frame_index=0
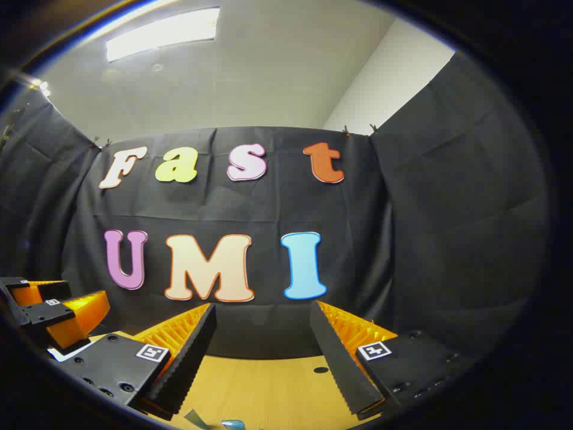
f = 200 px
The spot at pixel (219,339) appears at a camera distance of 602 millimeters.
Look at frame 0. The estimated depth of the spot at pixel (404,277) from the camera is 793 millimeters.
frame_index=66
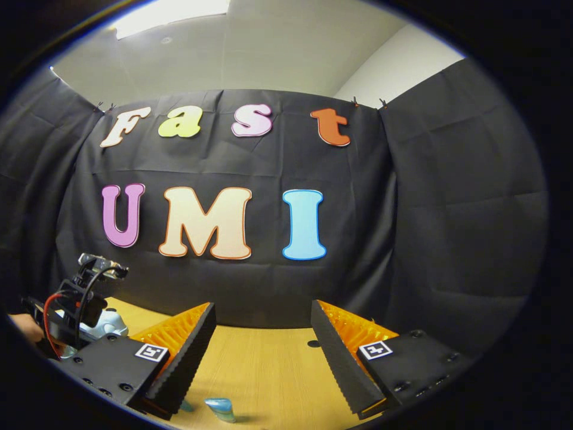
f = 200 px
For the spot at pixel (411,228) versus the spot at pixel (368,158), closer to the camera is the spot at pixel (411,228).
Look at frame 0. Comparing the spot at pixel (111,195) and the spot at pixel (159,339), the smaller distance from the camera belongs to the spot at pixel (159,339).
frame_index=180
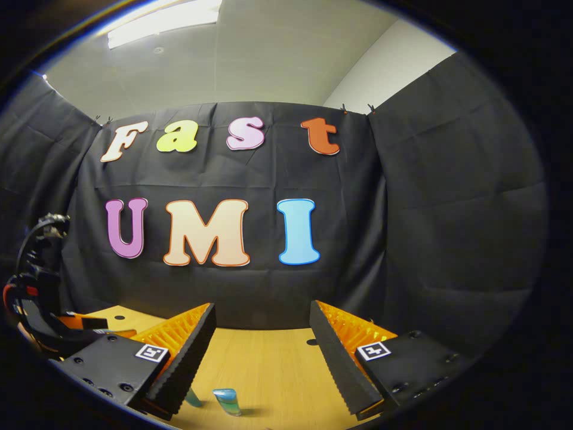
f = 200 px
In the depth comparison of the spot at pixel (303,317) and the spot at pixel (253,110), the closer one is the spot at pixel (303,317).
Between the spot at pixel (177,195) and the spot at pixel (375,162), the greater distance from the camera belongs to the spot at pixel (375,162).
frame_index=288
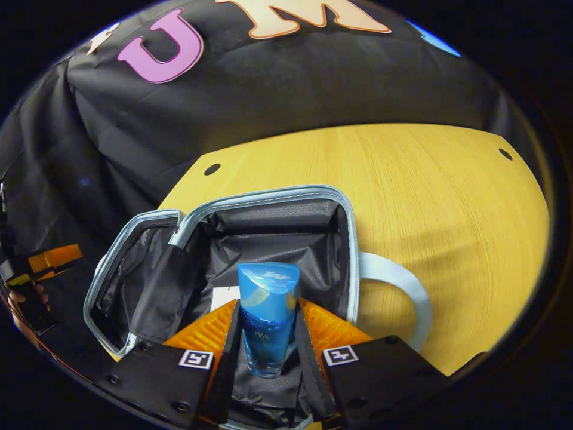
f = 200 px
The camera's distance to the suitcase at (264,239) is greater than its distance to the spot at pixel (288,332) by 150 millimeters.
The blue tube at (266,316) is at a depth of 103 millimeters.
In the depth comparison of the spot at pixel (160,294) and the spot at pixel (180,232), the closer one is the spot at pixel (160,294).
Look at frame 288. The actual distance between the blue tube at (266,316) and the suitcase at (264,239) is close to 165 millimeters.
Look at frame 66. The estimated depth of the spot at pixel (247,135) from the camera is 834 millimeters.
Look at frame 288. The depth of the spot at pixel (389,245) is 220 millimeters.
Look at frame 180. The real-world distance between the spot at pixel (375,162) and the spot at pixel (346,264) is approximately 695 millimeters.
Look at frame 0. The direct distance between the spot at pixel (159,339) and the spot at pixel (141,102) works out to 2892 millimeters.
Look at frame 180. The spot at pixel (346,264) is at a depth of 864 millimeters.
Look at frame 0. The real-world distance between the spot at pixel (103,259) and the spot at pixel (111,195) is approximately 409 millimeters.
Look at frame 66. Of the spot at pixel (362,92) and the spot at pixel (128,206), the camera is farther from the spot at pixel (362,92).
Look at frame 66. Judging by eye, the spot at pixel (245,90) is 911 millimeters from the camera.
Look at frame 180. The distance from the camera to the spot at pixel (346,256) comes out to 866 millimeters.
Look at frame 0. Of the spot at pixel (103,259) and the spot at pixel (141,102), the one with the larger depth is the spot at pixel (141,102).
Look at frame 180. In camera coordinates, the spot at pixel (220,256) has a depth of 752 millimeters.
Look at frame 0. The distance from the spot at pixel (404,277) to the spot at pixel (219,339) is 925 millimeters.
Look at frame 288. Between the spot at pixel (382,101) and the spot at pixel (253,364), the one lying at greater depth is the spot at pixel (382,101).
